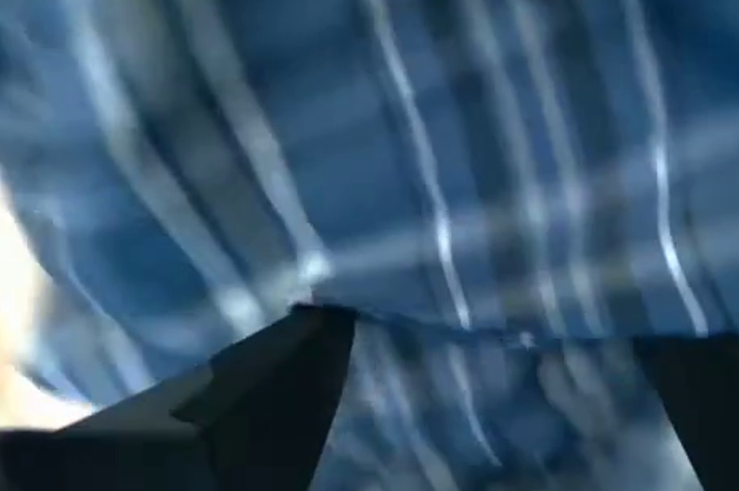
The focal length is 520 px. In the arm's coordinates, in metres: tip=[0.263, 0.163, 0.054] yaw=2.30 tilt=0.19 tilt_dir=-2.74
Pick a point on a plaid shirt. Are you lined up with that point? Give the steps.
Plaid shirt: at (188, 111)
Spot straight below the gripper: (499, 332)
Gap right in the image ≈ -0.058 m
Gap up in the image ≈ 0.044 m
Image right, in the arm's axes = (cos(yaw), sin(yaw)) = (cos(2.30), sin(2.30)) = (-0.666, 0.746)
Image up, in the arm's axes = (-sin(yaw), cos(yaw)) = (-0.746, -0.666)
Move = gap right × image right + gap up × image up = -0.058 × (-0.666, 0.746) + 0.044 × (-0.746, -0.666) = (0.006, -0.073) m
New position = tip + move = (0.263, 0.163) + (0.006, -0.073) = (0.269, 0.090) m
Length of the move = √(0.006² + (-0.073)²) = 0.073 m
Lined up (within 0.02 m)? 0.073 ≥ 0.02, so no
